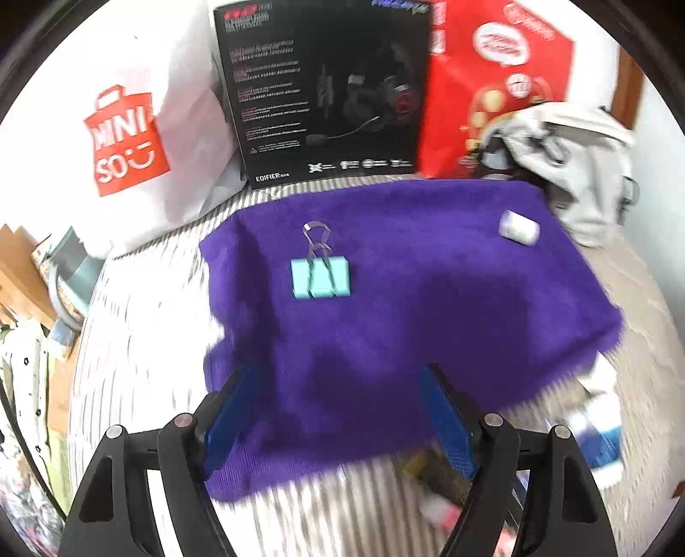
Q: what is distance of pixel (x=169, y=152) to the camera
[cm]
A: Approximately 17.1cm.
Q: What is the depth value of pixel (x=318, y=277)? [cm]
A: The depth is 19.7cm.
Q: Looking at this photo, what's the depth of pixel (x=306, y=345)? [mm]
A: Maybe 181mm.
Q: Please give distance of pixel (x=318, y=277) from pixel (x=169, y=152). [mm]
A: Around 178mm.
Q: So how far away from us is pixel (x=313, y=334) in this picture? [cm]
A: Looks like 18.5cm.
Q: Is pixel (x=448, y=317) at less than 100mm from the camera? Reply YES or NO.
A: NO
